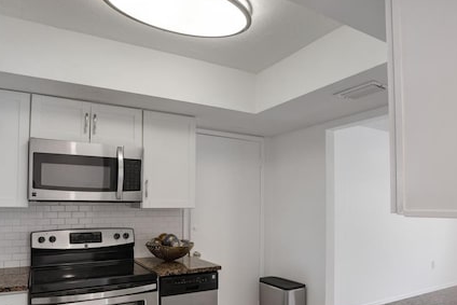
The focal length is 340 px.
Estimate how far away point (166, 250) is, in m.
2.809
